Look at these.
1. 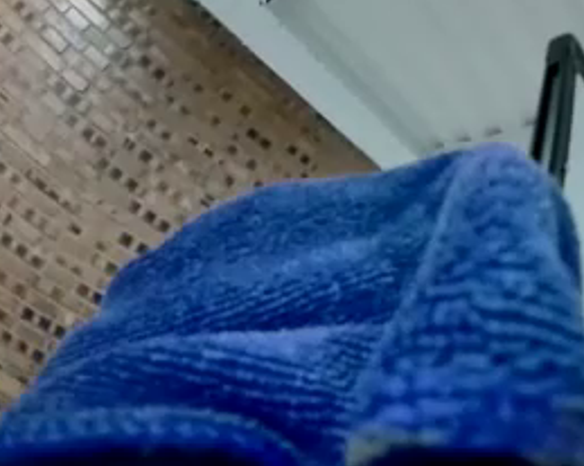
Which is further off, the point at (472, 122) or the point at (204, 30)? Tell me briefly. That would be the point at (472, 122).
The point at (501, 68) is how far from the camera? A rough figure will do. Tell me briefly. Approximately 1.2 meters.
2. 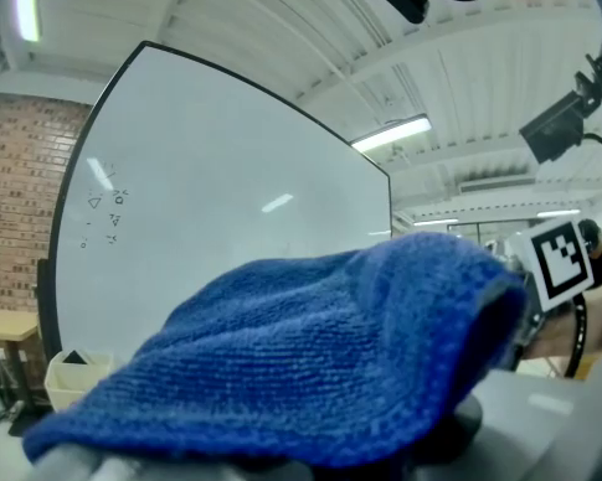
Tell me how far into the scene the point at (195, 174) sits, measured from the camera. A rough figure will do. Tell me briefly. It's about 0.4 meters away.
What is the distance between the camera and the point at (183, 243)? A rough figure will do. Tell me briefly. Looks like 0.4 meters.
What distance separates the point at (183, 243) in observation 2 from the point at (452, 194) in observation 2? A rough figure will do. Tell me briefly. Approximately 3.9 meters.
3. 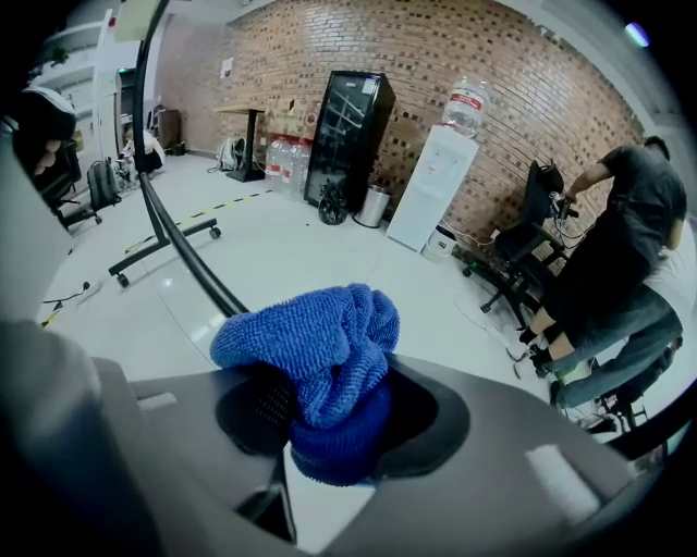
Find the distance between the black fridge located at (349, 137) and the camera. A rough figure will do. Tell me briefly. About 0.8 meters from the camera.
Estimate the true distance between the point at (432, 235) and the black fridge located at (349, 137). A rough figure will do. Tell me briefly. Close to 0.8 meters.
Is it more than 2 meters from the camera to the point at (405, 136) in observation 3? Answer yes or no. no
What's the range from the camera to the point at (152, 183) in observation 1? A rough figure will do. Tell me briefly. Roughly 1.3 meters.
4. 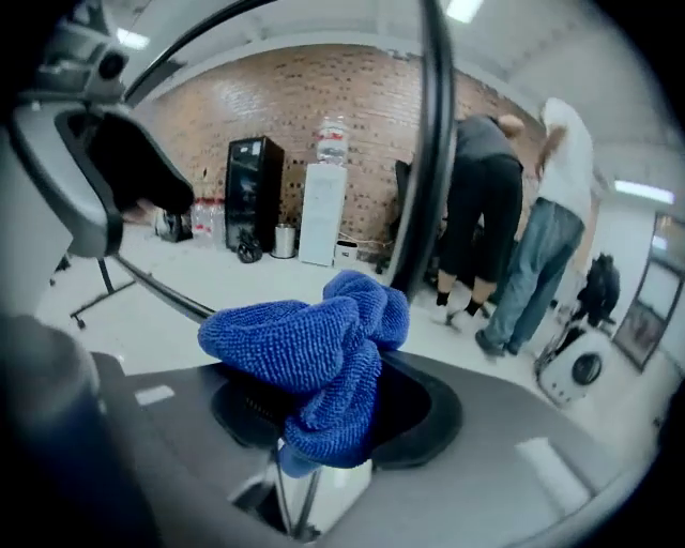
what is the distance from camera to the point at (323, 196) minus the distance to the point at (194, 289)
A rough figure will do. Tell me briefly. Roughly 0.4 meters farther from the camera.
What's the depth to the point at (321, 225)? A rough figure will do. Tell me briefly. Close to 1.2 meters.
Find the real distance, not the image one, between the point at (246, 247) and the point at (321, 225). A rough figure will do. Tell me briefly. That's roughly 0.6 meters.
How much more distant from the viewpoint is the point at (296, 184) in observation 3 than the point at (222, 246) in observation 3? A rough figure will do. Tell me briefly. The gap is 0.5 meters.
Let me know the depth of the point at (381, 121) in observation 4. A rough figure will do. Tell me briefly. Roughly 1.1 meters.
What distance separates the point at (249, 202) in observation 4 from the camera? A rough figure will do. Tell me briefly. The depth is 1.1 meters.
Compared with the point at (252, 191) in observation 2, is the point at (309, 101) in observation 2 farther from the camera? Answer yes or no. yes
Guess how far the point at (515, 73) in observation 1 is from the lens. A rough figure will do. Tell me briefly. It's about 1.2 meters away.
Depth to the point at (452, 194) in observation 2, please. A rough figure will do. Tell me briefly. It's about 2.8 meters away.
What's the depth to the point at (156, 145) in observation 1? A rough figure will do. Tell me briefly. Looks like 1.3 meters.
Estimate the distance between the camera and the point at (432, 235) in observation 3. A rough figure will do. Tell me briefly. 1.0 meters.
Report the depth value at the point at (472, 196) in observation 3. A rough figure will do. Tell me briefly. The depth is 1.0 meters.
